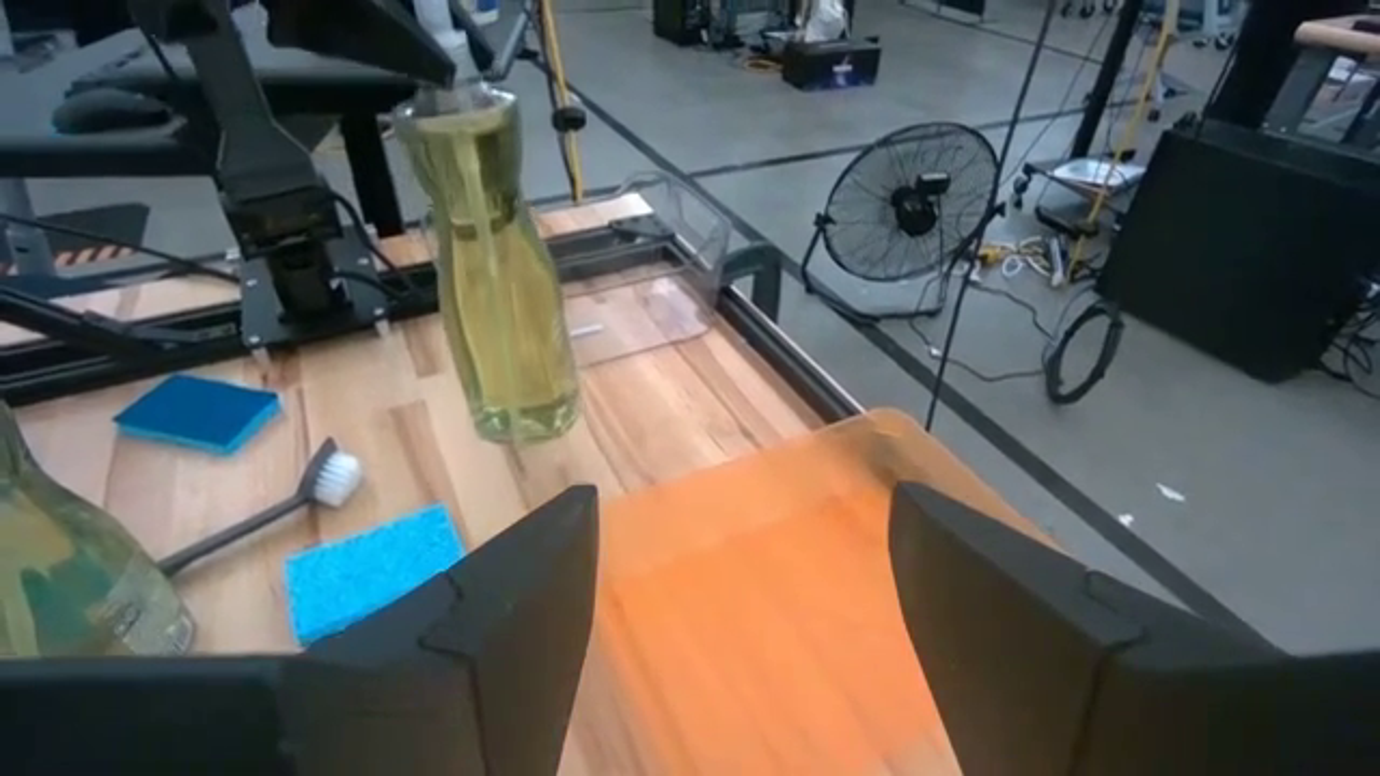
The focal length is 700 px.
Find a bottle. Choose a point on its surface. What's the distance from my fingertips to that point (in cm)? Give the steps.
Where the fingertips would meet: pixel (752, 511), depth ≈ 10.9 cm
Bottle: pixel (458, 126), depth ≈ 33.3 cm
Ahead = object depth − fingertip depth = 33.3 − 10.9 = 22.4 cm
Right of the fingertips ≈ -11.9 cm
Down from the fingertips ≈ -14.6 cm
Total distance = √(ahead² + right² + down²) = √(22.4² + (-11.9)² + (-14.6)²) = 29.3 cm
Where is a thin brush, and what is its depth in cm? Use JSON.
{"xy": [333, 475], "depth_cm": 49.2}
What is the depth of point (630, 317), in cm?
69.5
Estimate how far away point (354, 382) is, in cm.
61.0
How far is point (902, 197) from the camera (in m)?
2.060
